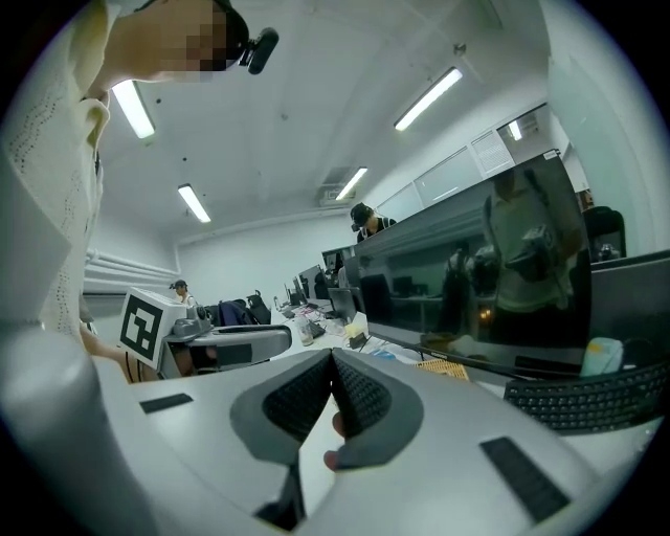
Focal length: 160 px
Along the camera's viewing axis, how much farther is the point at (x=252, y=151) than the point at (x=434, y=380)?
2.00m
What's the distance to the point at (x=261, y=219) from the camera position?
3.47m
Is the point at (x=289, y=383) nearer to the camera than the point at (x=331, y=188), or the other way round?
the point at (x=289, y=383)
Determine whether the point at (x=362, y=263) or the point at (x=380, y=162) is closer to the camera.
the point at (x=362, y=263)
How far is it from the point at (x=252, y=151) over to the point at (x=289, y=383)?
3.12m
